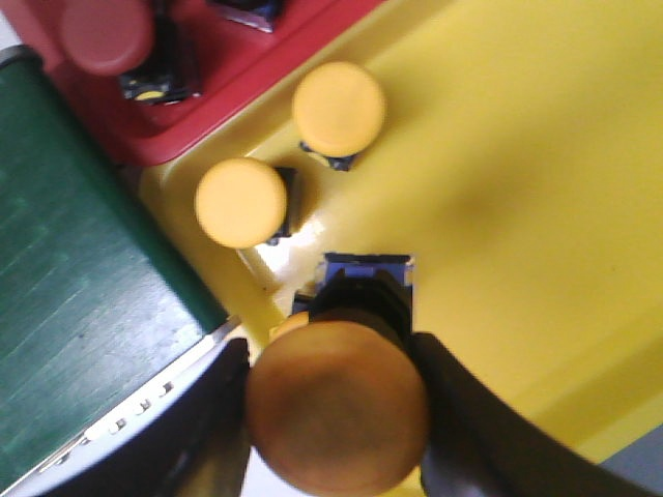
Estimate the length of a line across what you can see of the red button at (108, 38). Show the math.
True size ≈ 3.9 cm
Edge pixels: (60, 38), (154, 38)
Apparent size = 154 − 60 = 94 px
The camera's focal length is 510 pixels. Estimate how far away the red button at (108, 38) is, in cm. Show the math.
Distance from the camera = focal length × true size ÷ apparent size = 510 × 3.9 ÷ 94 = 21.2 cm
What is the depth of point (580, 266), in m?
0.28
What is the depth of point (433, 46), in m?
0.28
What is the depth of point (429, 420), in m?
0.09
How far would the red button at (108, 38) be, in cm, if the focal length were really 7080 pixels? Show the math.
Distance from the camera = focal length × true size ÷ apparent size = 7080 × 3.9 ÷ 94 = 293.7 cm
